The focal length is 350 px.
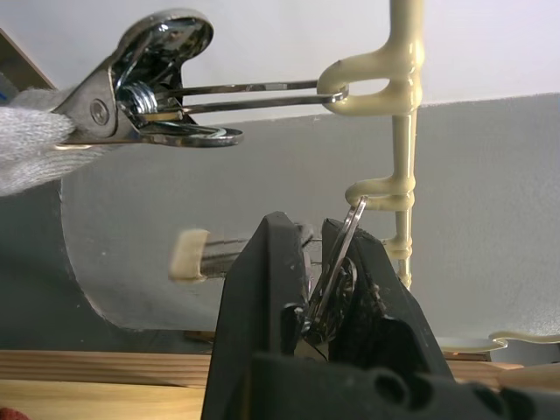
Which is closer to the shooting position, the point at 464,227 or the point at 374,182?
the point at 374,182

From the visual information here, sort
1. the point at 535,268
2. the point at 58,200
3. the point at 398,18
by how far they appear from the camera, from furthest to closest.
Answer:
the point at 58,200
the point at 535,268
the point at 398,18

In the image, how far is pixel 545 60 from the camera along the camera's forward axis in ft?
1.981

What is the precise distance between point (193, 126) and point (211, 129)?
0.034 ft

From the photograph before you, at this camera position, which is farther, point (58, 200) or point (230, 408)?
point (58, 200)

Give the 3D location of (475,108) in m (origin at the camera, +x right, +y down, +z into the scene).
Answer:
(0.370, -0.193, 0.641)

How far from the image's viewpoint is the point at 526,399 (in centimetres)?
4.9

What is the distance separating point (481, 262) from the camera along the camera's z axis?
597mm

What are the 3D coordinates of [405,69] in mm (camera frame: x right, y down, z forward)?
(35, -39, 95)

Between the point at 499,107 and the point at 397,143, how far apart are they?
638mm

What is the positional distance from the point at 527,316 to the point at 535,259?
0.327 ft

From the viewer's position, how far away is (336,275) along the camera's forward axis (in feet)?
0.263

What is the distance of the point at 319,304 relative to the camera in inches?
3.14

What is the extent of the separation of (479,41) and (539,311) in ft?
1.525

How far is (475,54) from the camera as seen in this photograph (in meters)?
0.606

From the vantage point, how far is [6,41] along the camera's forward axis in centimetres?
75.2

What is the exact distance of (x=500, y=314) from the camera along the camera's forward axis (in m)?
0.562

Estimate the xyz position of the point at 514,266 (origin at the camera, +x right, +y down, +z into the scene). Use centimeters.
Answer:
(40.8, 9.8, 58.7)

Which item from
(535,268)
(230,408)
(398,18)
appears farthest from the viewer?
(535,268)

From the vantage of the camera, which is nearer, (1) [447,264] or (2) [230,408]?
(2) [230,408]

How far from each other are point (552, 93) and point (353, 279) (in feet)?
2.506

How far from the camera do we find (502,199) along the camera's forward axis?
0.618 metres
